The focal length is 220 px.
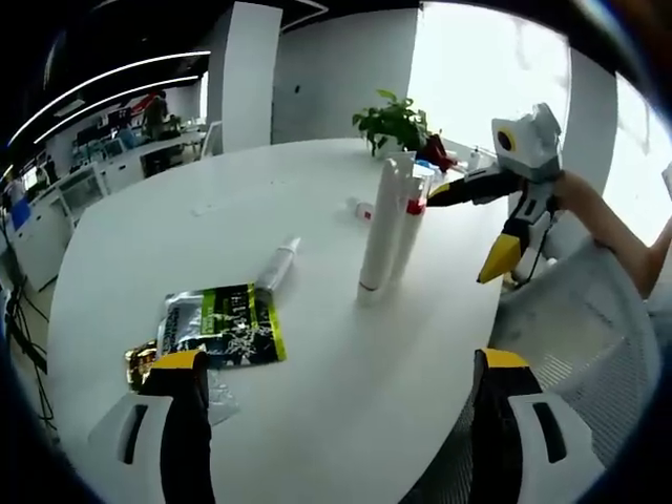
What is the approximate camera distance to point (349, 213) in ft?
1.586

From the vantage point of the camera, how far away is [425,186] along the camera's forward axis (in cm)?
23.2

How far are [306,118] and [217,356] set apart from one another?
3358 mm

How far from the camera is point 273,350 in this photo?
21.4 centimetres

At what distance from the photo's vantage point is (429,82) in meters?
1.733

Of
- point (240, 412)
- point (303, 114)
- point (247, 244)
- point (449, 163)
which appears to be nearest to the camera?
point (240, 412)

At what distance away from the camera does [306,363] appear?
8.17 inches

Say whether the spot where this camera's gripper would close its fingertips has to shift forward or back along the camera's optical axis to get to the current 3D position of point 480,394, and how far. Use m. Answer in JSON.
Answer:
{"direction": "back", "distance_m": 0.059}

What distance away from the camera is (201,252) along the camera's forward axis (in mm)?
326

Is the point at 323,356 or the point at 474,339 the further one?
the point at 474,339

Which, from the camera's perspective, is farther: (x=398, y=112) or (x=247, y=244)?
(x=398, y=112)

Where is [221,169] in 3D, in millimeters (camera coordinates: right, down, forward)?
(-446, -309, 705)

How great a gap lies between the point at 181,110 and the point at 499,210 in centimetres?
551.2

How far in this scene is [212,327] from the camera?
219 millimetres

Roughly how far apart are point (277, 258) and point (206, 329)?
134mm

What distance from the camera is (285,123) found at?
3027mm

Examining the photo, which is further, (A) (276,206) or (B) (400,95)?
(B) (400,95)

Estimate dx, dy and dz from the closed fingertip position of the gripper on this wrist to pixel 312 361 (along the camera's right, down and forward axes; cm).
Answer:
(-2.7, 6.3, 8.6)

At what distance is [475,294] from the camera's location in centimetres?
31.1

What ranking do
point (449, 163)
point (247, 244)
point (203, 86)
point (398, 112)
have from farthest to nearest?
point (203, 86) > point (449, 163) > point (398, 112) > point (247, 244)

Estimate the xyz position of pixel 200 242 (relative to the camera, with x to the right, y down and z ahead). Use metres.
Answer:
(-0.256, -0.019, 0.348)

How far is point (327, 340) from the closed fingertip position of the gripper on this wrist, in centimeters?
12.0

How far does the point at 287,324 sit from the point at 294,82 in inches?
140.61

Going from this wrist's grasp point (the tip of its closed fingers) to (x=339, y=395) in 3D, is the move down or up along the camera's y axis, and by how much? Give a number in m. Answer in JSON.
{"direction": "down", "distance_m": 0.088}

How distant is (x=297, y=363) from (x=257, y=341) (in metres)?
0.051

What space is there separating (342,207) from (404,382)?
1.301 ft

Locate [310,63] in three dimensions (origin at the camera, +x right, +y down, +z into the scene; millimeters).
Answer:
(-430, -2691, 2300)
